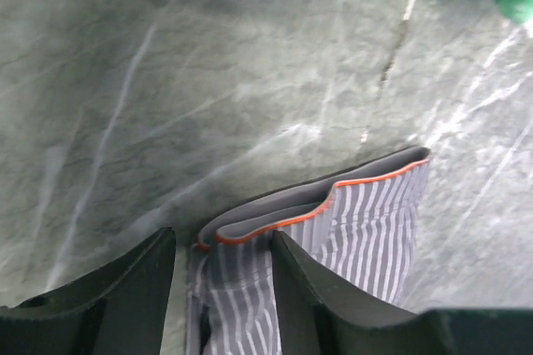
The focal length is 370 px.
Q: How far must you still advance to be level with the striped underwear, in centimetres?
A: 4 cm
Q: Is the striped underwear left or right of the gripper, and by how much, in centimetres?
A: Right 7 cm
